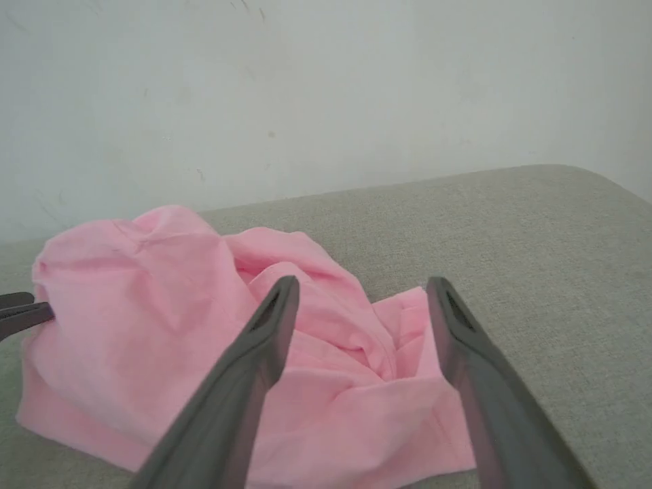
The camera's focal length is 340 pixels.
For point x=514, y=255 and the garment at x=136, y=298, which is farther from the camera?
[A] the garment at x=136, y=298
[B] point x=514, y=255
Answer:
B
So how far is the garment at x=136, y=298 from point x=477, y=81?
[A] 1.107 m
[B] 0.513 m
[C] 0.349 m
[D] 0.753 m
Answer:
B
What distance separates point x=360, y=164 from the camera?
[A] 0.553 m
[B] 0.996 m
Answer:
A
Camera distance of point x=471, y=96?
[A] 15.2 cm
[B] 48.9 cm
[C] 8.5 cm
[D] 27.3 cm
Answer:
B
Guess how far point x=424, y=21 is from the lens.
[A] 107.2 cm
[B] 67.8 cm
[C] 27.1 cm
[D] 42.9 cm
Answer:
D
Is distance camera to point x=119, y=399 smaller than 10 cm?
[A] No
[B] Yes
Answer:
A
